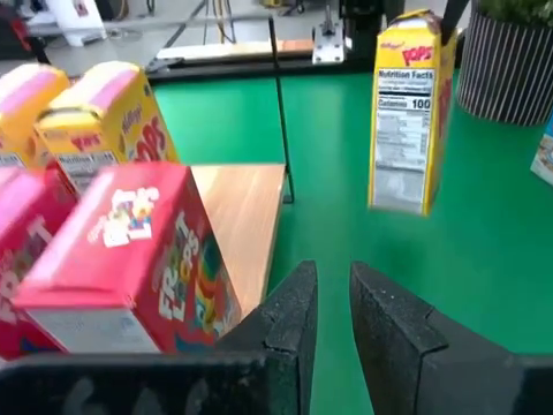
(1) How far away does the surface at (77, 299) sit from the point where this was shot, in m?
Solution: 0.123 m
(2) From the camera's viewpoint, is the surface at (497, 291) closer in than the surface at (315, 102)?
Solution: yes
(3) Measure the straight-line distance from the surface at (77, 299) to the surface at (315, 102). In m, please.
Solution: 0.471 m
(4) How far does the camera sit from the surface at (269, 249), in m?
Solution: 0.287 m
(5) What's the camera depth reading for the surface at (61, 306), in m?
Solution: 0.124 m
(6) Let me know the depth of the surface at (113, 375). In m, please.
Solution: 0.036 m
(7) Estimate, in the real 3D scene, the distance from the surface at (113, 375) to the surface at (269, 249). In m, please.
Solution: 0.252 m
